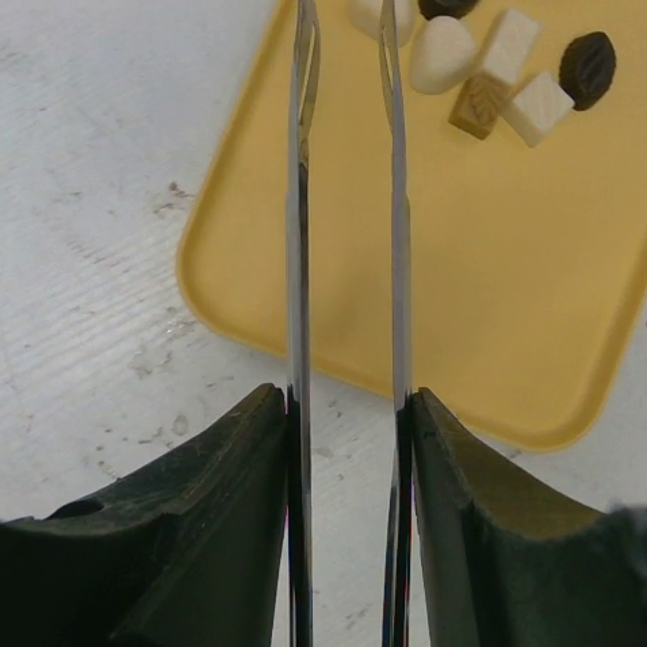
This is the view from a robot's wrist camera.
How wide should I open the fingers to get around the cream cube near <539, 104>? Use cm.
roughly 2.8 cm

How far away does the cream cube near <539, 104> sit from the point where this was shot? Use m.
roughly 0.279 m

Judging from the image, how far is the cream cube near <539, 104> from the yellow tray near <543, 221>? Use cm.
roughly 5.6 cm

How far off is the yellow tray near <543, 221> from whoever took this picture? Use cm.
roughly 29.8 cm

